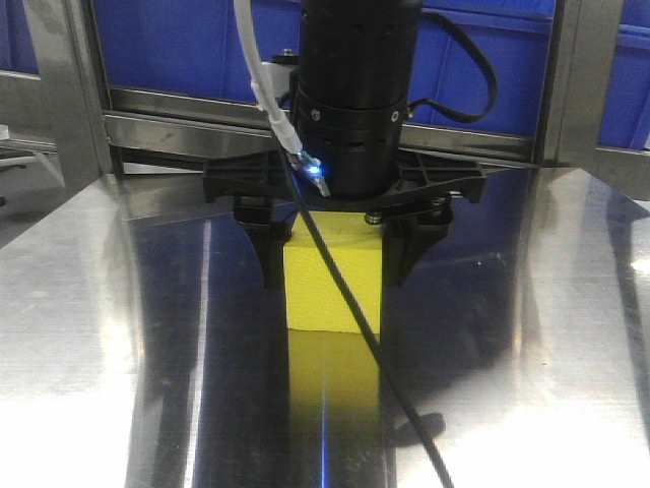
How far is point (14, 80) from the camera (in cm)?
67.0
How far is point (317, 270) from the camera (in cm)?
30.7
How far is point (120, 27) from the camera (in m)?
0.686
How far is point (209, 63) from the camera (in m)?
0.707
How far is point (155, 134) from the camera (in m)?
0.646
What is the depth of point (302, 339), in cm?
32.5
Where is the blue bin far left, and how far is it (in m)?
(17, 49), 0.699 m
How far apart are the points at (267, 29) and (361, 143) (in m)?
0.517
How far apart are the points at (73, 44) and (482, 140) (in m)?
0.540
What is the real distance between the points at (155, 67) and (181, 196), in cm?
19.5
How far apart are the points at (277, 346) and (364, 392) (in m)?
0.068
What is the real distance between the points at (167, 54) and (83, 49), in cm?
12.4
